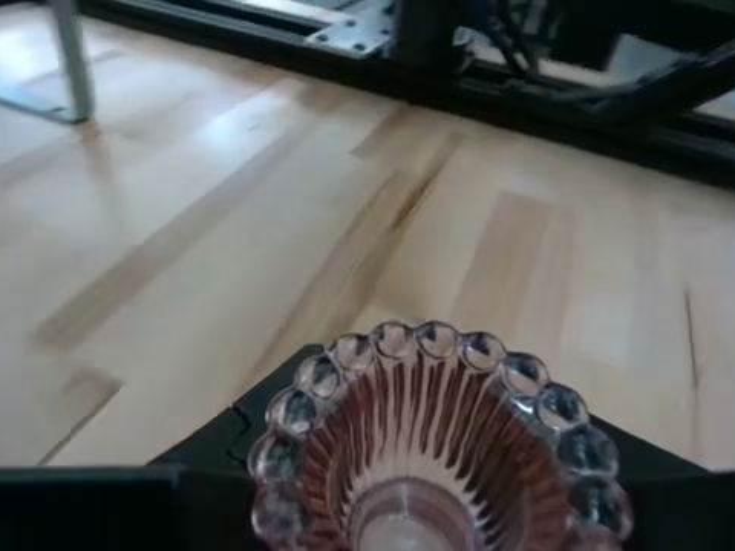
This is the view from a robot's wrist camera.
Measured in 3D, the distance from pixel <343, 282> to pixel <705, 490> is eighteen centimetres.
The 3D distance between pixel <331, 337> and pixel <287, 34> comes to thirty centimetres.
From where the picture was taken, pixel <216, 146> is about twenty-nine centimetres away.
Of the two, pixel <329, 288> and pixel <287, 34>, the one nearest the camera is pixel <329, 288>.
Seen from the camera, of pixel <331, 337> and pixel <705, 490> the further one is pixel <331, 337>.
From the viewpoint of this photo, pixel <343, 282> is twenty-two centimetres away.
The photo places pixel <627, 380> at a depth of twenty centimetres.
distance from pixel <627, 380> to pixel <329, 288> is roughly twelve centimetres
